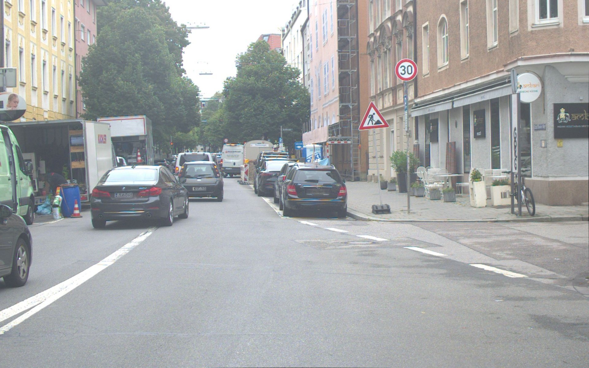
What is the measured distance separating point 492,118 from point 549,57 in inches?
266

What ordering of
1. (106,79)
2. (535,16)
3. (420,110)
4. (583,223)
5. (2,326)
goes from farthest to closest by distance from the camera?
(106,79) > (420,110) > (535,16) > (583,223) > (2,326)

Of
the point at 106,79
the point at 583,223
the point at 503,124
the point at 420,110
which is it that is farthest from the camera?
the point at 106,79

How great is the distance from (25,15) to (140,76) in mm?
16603

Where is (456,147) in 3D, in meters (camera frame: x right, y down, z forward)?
(6.38, -1.29, 40.99)

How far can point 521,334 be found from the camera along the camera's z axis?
955 centimetres

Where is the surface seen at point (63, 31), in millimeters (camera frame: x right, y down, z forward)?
(-15209, -9811, 69656)

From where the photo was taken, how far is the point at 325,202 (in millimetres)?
28255

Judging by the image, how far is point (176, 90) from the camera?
242 feet

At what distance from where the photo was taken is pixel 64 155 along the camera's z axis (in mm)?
36359

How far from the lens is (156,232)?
22.5 m

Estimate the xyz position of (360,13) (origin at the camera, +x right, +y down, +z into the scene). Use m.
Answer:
(4.35, -10.69, 67.60)

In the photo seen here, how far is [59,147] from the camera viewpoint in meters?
38.5

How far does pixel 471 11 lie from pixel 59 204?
15680 millimetres

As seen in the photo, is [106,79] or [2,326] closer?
[2,326]

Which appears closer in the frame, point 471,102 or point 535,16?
point 535,16

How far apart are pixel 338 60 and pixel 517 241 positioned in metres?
51.6

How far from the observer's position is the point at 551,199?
28067mm

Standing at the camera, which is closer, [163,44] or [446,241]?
[446,241]

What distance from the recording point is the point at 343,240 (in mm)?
19533

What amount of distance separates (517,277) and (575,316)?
3.34m

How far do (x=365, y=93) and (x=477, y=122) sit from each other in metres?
30.4

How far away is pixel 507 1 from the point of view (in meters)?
31.9
